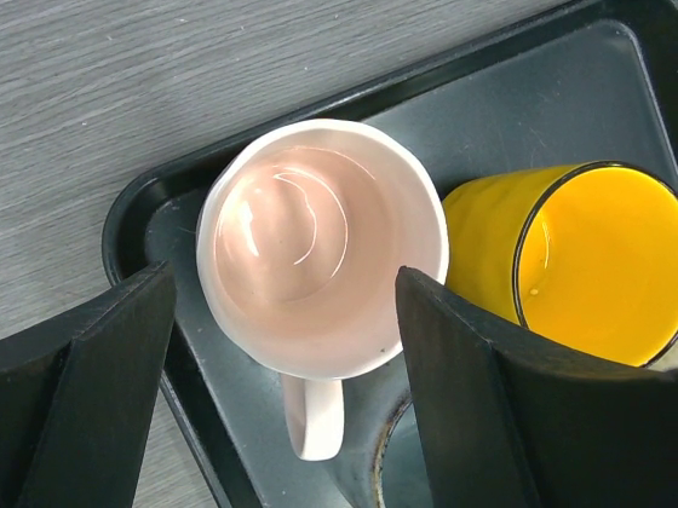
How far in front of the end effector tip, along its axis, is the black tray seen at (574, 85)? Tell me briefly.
Close to 6.1 inches.
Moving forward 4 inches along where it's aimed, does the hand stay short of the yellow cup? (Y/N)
N
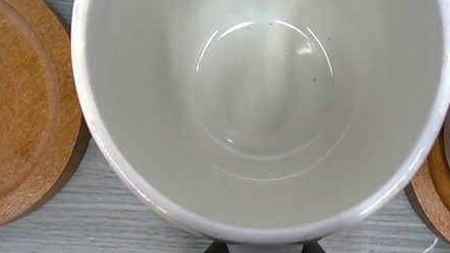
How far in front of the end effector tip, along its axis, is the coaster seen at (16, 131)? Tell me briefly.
Close to 1.4 inches.
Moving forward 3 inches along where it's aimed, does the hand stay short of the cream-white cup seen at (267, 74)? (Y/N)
N
